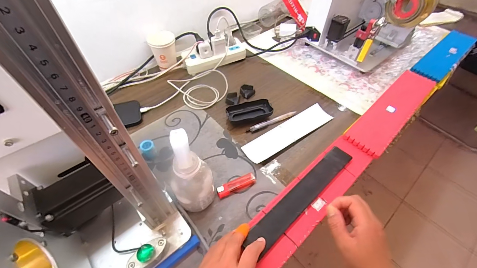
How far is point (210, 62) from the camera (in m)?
0.66
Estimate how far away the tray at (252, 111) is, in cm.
54.9
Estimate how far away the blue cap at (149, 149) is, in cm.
47.2
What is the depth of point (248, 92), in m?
0.59
